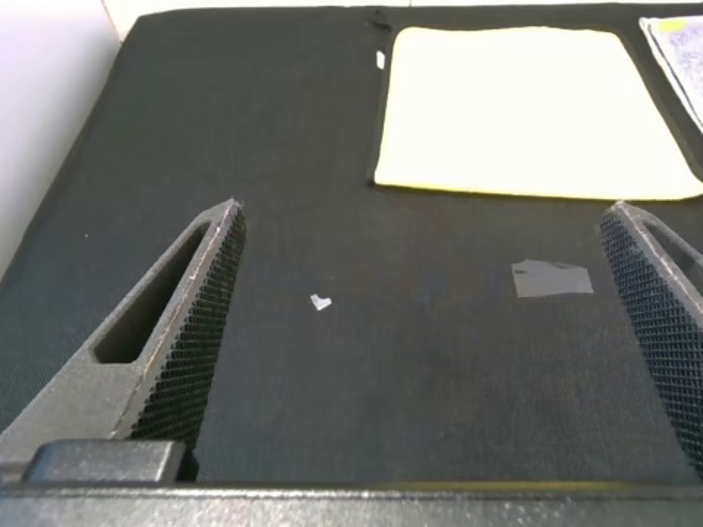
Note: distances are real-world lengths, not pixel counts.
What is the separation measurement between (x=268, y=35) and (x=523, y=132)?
0.352 meters

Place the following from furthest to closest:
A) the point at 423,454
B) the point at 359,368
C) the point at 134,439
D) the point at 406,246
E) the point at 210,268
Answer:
the point at 406,246
the point at 359,368
the point at 423,454
the point at 210,268
the point at 134,439

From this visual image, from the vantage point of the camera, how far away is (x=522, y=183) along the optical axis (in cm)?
42.9

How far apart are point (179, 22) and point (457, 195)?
47.0 centimetres

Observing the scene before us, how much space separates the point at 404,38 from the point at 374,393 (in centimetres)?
45.4

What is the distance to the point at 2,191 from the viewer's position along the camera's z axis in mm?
448

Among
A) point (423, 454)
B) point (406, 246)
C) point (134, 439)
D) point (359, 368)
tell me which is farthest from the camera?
point (406, 246)

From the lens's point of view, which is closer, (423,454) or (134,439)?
(134,439)

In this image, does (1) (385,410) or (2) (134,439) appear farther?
(1) (385,410)

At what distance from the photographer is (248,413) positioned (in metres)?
0.304

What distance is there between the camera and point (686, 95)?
1.606 feet

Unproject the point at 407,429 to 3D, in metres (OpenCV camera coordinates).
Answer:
(0.036, 0.103, 0.293)

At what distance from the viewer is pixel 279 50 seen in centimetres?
59.1

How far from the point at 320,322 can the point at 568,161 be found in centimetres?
29.1

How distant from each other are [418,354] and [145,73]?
0.482 meters

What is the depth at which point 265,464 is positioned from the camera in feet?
0.925

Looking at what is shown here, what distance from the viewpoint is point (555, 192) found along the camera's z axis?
0.419 metres

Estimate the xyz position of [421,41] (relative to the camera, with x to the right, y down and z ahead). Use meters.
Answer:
(0.086, -0.271, 0.571)

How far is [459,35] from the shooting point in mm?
575

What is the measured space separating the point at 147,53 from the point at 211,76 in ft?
0.350

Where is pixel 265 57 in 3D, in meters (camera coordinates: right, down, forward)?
(-0.104, -0.252, 0.583)

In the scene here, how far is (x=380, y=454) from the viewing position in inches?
11.15

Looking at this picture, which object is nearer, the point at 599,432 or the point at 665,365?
the point at 665,365
